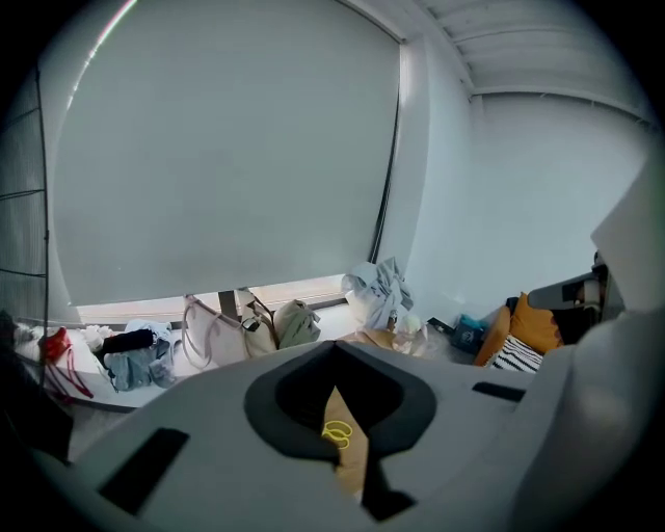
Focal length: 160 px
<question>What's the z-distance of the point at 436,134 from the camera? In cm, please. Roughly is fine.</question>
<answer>68</answer>
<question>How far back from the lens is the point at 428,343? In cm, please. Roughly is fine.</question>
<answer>130</answer>
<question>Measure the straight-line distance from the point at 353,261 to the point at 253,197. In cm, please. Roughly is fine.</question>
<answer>70</answer>
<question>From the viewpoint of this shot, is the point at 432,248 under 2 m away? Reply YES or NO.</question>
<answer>YES</answer>
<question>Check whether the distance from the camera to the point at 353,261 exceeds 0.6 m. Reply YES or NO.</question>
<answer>YES</answer>
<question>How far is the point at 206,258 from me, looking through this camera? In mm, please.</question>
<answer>532</answer>
